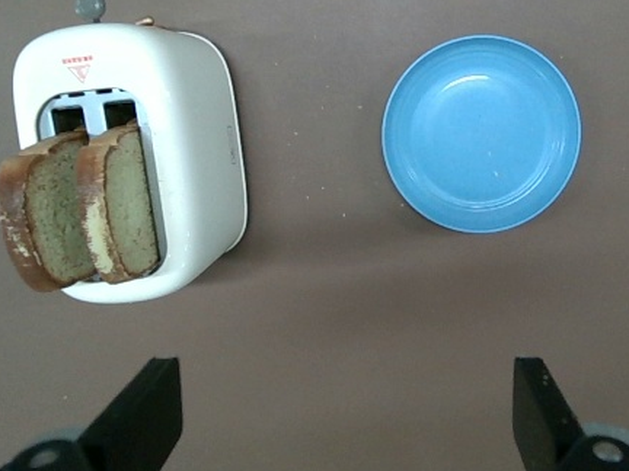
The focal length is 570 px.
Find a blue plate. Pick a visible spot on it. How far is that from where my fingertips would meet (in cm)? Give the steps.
Where the fingertips would meet: pixel (349, 369), depth ≈ 16.4 cm
Blue plate: pixel (482, 119), depth ≈ 57.8 cm
Forward = object depth - fingertip depth = 57.8 - 16.4 = 41.4 cm
Right of the fingertips ≈ 11.0 cm
Down from the fingertips ≈ -9.9 cm
Total distance = √(forward² + right² + down²) = √(41.4² + 11.0² + (-9.9)²) = 44.0 cm
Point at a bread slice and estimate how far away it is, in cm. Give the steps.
Pixel: (38, 214)
Edge pixels: (40, 143), (48, 290)
Size in pixels = √((48 - 40)² + (290 - 143)²) = 147 px
Physical size ≈ 10.3 cm
Distance from the camera = focal length · physical size / size in pixels = 570 · 10.3 / 147 = 39.9 cm
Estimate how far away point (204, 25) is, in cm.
58.1
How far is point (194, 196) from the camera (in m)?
0.45
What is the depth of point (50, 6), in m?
0.58
